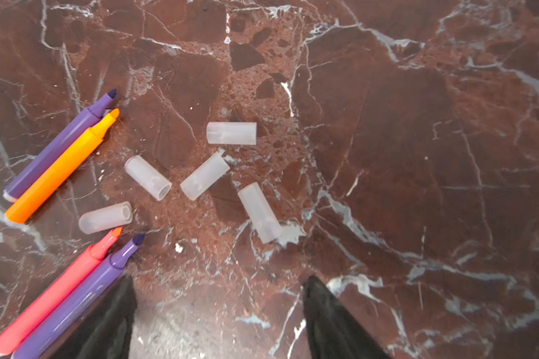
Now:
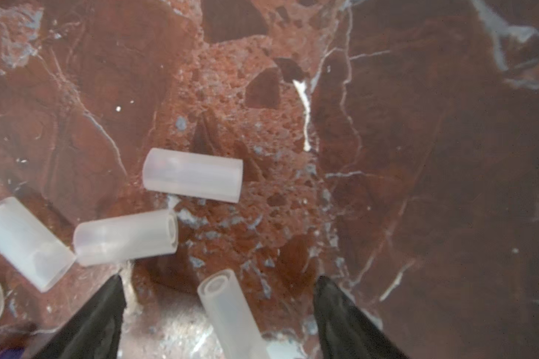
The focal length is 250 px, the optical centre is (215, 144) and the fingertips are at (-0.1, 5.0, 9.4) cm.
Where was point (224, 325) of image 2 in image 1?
[254, 208]
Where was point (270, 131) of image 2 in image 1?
[271, 109]
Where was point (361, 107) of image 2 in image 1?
[319, 90]
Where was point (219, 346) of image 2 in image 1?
[253, 232]
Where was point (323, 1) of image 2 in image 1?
[292, 43]
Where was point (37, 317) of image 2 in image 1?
[149, 223]
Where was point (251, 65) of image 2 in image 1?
[257, 78]
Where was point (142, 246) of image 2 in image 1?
[206, 171]
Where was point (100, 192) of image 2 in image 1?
[182, 151]
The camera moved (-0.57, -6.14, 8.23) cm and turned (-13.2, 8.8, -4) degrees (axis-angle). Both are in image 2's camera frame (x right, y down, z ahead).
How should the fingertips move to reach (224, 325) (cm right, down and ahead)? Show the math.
In image 1: (254, 208)
Lens distortion: small
Corrected for the turn = (254, 208) rotated by (13.2, -8.8, 4) degrees = (212, 150)
Parallax in y = 150 − 325 = -175 px
Pixels from centre = 150 − 144 = 6 px
Depth = (focal length × move down − pixels from centre × move ahead) ÷ parallax = (250 × (-6.14) − 6 × 8.23) ÷ (-175) = (-1535 − 49.38) ÷ (-175) = -1584.38 ÷ (-175) = 9.1 cm
Right of the camera ≈ 0.3 cm
Down from the camera ≈ 6.2 cm
Offset = (right, down, depth) − fingertips = (0.3, 6.2, 9.1) − (-0.1, 5.0, 9.4) = (0.4, 1.2, -0.3) cm
Would closing now pinch that exact spot? yes
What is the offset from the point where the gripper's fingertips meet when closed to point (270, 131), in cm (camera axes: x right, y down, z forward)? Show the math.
In image 1: (271, 109)
Lens distortion: small
Corrected for the turn = (271, 109) rotated by (13.2, -8.8, 4) degrees = (238, 52)
Parallax in y = 52 − 131 = -79 px
Pixels from centre = 52 − 144 = -92 px
Depth = (focal length × move down − pixels from centre × move ahead) ÷ parallax = (250 × (-6.14) − (-92) × 8.23) ÷ (-79) = (-1535 − (-757.16)) ÷ (-79) = -777.84 ÷ (-79) = 9.8 cm
Right of the camera = (x − centre x) × depth ÷ focal length = (270 − 215) × 9.8 ÷ 250 = 2.2 cm
Down from the camera = (y − centre y) × depth ÷ focal length = (131 − 144) × 9.8 ÷ 250 = -0.5 cm
Offset = (right, down, depth) − fingertips = (2.2, -0.5, 9.8) − (-0.1, 5.0, 9.4) = (2.3, -5.5, 0.4) cm
Would closing now pinch that exact spot? no
